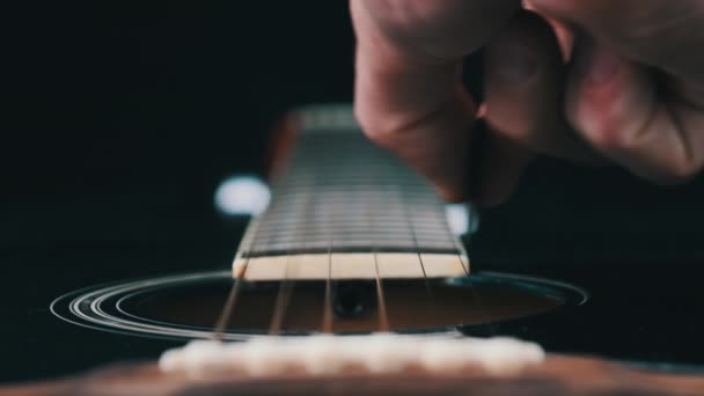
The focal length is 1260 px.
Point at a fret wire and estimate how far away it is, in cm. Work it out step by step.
Location: (349, 200)
Opposite edges: (272, 189), (439, 210)
Span in pixels = sqrt((439 - 272)**2 + (210 - 189)**2) = 168 px
Real span ~ 4.8 cm
Depth = focal length * real span / span in pixels = 1260 * 4.8 / 168 = 36.0 cm
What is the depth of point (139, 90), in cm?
51.6
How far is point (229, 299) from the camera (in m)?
0.288
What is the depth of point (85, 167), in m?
0.475
